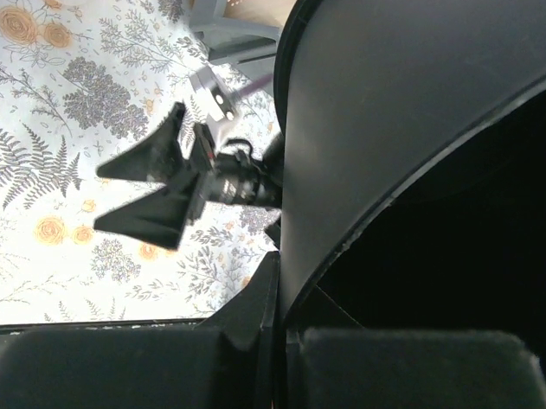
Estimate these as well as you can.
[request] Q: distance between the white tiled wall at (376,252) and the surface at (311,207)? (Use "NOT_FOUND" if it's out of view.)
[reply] NOT_FOUND
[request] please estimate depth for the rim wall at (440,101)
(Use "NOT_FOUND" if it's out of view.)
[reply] 6.6 centimetres
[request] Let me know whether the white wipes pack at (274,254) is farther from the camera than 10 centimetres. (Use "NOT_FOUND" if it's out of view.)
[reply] NOT_FOUND
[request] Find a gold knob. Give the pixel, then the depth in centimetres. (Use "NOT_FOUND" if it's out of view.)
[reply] NOT_FOUND
